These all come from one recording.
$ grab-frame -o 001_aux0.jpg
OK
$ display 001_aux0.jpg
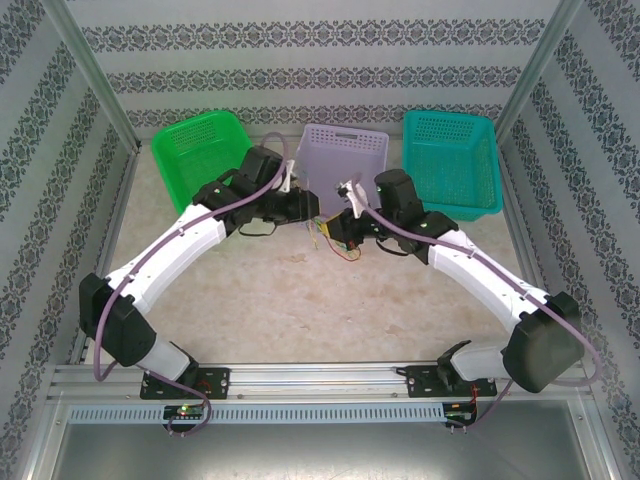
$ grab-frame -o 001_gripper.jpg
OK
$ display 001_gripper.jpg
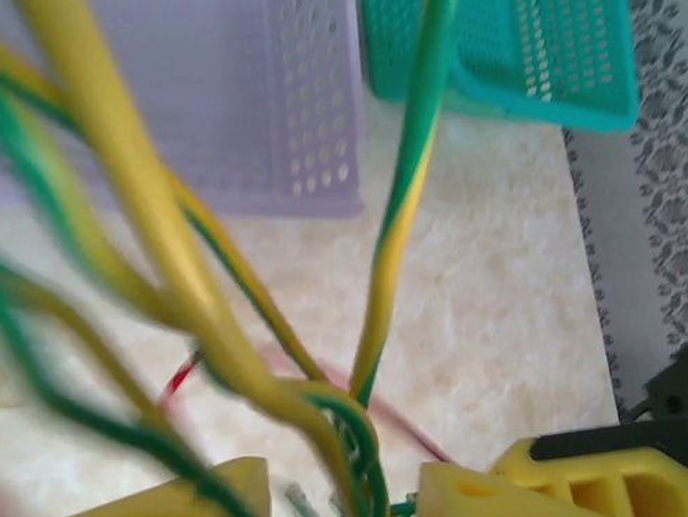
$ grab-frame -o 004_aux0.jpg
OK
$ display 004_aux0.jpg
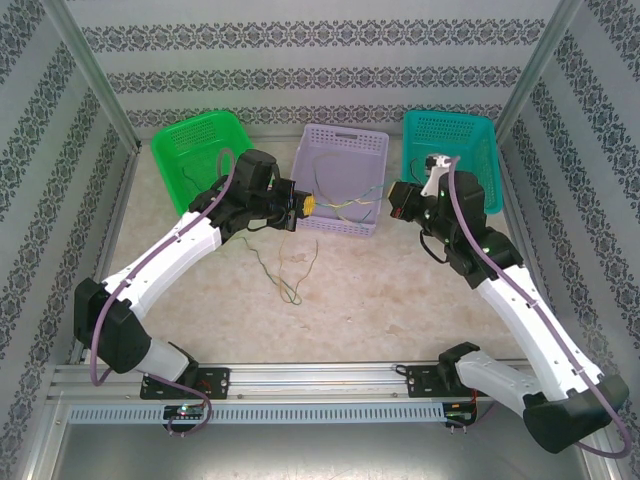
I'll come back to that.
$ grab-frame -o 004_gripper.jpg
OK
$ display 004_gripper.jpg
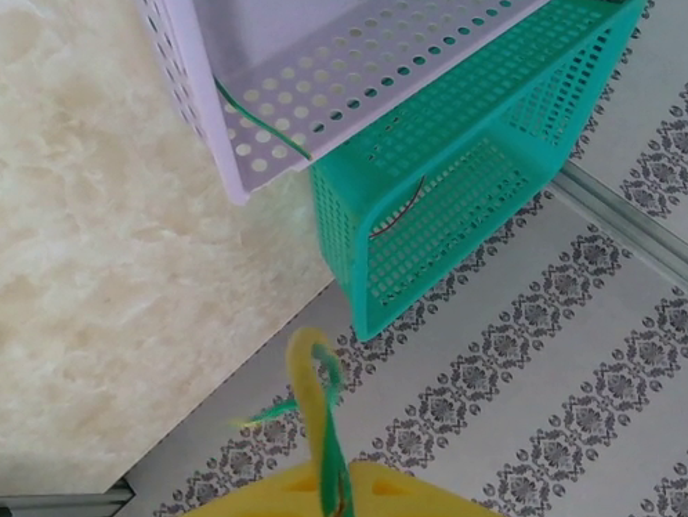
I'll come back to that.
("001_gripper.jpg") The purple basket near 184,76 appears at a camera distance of thirty-four centimetres.
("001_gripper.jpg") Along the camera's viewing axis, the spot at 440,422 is forty-four centimetres out.
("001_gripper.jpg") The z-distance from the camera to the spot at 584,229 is sixty-nine centimetres.
